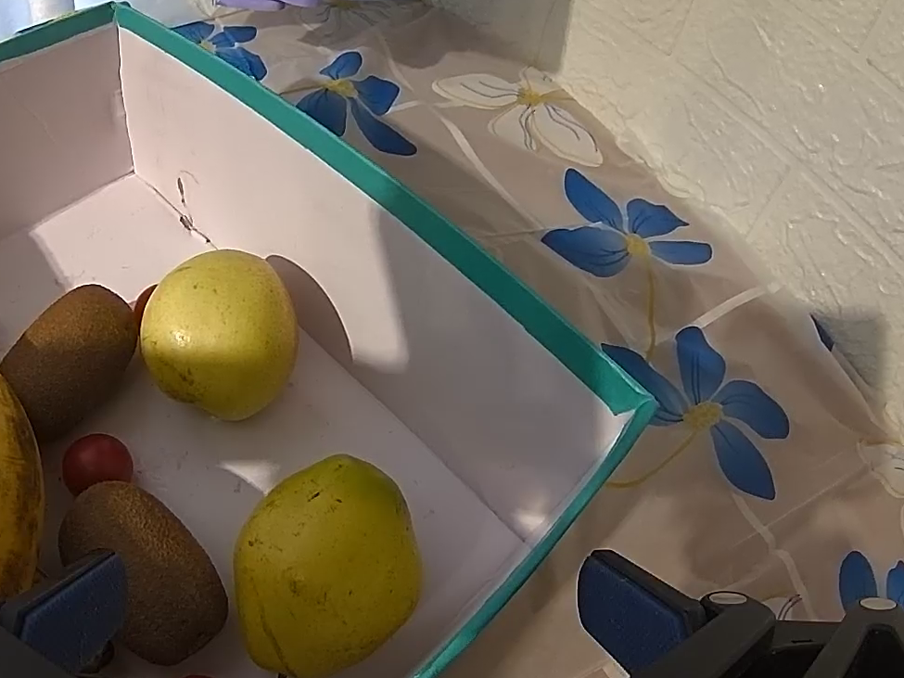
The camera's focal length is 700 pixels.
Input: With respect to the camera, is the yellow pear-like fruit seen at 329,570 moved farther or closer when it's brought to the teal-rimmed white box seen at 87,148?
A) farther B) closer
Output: A
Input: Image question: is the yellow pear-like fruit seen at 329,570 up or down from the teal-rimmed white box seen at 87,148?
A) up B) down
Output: B
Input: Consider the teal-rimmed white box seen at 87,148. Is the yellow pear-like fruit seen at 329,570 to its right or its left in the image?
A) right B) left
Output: A
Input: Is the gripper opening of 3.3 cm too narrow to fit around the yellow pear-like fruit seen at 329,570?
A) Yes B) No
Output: A
